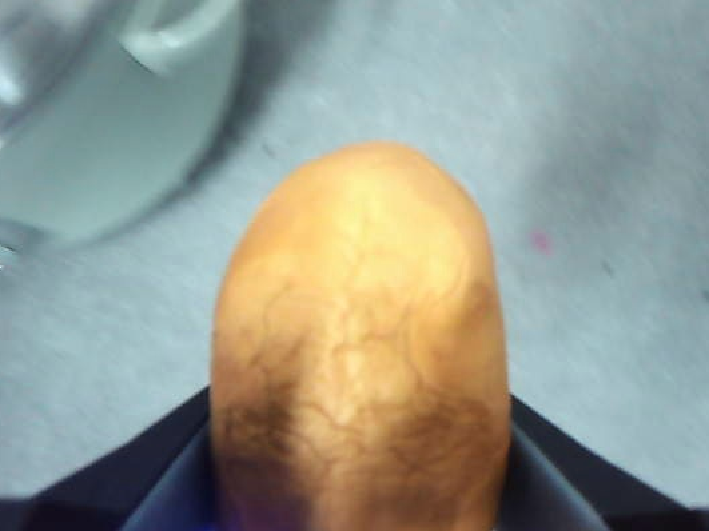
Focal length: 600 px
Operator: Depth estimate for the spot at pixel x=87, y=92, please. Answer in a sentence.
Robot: It's about 229 millimetres away.
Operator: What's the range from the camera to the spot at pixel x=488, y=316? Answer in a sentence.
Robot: The spot at pixel x=488, y=316 sits about 92 millimetres away.
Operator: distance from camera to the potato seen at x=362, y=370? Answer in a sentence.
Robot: The camera is 81 millimetres from the potato seen at x=362, y=370.
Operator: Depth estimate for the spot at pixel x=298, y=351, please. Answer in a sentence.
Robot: It's roughly 83 millimetres from the lens.
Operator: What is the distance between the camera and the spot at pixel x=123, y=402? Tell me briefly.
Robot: Somewhere near 344 millimetres.
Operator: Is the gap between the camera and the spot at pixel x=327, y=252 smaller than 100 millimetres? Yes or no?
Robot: yes
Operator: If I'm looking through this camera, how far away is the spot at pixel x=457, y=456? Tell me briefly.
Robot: Roughly 85 millimetres from the viewpoint.
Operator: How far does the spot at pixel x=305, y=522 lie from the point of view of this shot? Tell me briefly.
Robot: 82 millimetres from the camera.
